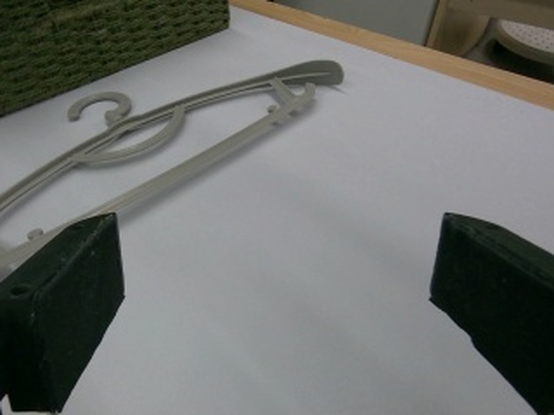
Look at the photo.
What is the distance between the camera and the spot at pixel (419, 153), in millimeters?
331 mm
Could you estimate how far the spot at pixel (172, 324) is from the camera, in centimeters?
21.9 cm
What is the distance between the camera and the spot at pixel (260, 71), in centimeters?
43.3 cm
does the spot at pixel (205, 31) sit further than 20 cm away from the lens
yes
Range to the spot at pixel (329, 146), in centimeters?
33.8 cm
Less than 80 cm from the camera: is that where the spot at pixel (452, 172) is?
yes
